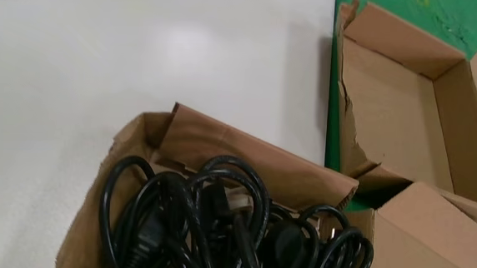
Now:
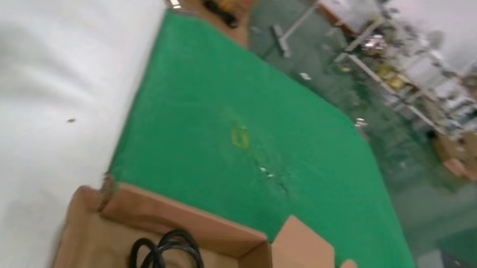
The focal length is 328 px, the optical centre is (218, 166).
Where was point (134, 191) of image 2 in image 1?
[376, 7]
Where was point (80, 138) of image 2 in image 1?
out of view
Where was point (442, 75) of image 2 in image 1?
out of view
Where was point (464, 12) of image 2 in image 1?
out of view
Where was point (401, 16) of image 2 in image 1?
out of view
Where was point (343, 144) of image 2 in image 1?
out of view
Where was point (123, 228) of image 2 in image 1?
[355, 45]
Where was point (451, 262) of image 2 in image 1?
out of view
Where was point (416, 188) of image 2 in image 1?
out of view
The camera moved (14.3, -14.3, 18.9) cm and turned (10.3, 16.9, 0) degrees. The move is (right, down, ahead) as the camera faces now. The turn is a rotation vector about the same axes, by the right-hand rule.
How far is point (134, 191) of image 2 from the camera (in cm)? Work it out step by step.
Same point in image 1: (376, 7)
Lens distortion: small
Without the rotation = (376, 7) rotated by (-10.3, -16.9, 0) degrees = (263, 85)
Disparity in x = 263 - 134 = 129 px
Pixels from centre = 263 - 218 = 45 px
Depth = (focal length * move right - pixels from centre * move ahead) / disparity = (328 * 14.3 - 45 * 18.9) / 129 = (4690.4 - 850.5) / 129 = 3839.9 / 129 = 29.8 cm
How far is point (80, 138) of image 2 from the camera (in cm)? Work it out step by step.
Same point in image 1: out of view, so can't triangulate
Depth by eye: about 36.3 cm
